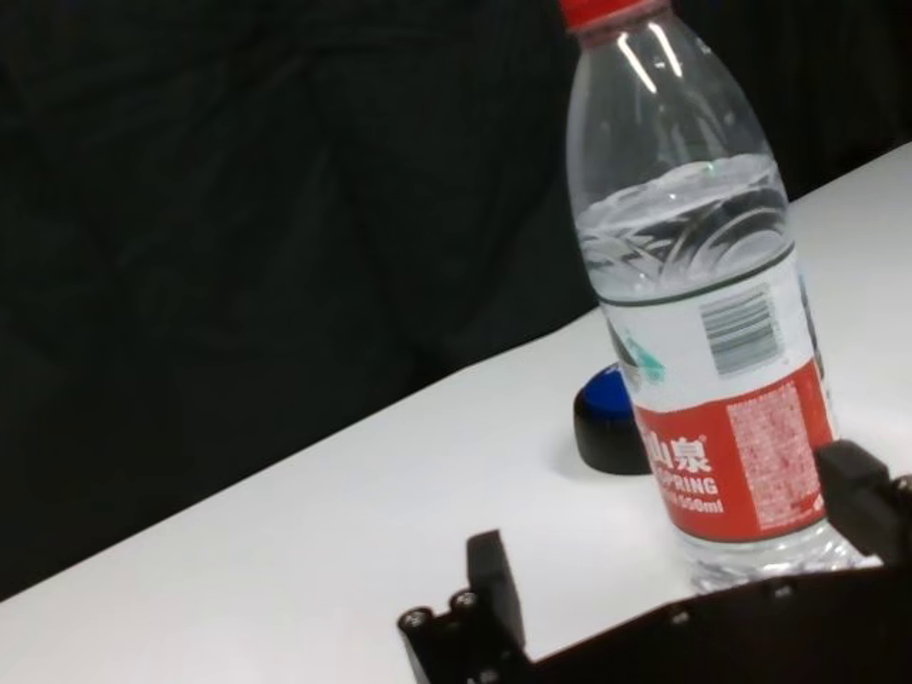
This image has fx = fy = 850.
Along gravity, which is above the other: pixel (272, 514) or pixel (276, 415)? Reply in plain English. It's pixel (276, 415).
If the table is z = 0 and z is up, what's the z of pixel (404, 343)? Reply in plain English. It's 1.3 in up.
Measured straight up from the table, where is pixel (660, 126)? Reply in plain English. Its height is 6.9 in.
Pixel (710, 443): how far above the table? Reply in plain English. Its height is 2.9 in.
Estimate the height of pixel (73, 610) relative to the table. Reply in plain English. Its height is 0.0 in.
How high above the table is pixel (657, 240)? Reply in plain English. Its height is 5.7 in.
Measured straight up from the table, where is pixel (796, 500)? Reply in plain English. It's 1.9 in up.
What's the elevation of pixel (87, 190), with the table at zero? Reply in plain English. It's 8.5 in up.
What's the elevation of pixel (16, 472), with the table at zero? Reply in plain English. Its height is 3.1 in.
